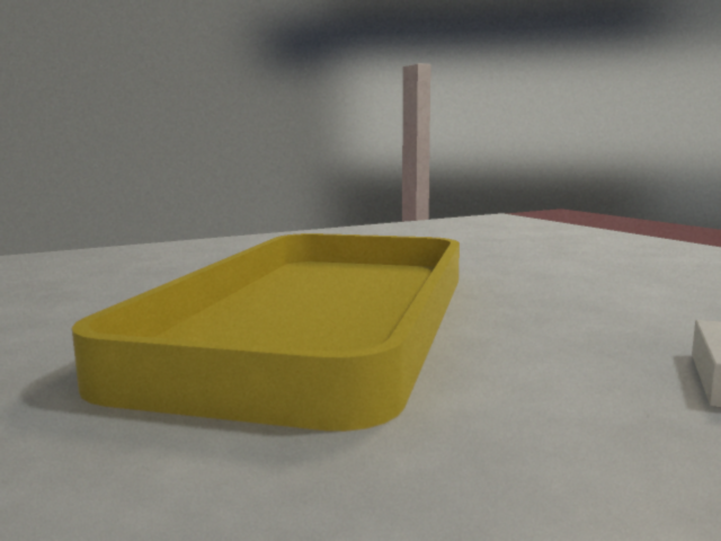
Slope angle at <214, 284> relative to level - 90°
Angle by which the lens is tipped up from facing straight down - 78°
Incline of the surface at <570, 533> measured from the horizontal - 0°
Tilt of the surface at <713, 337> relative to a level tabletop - 0°
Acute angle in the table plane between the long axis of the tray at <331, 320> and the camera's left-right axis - 76°
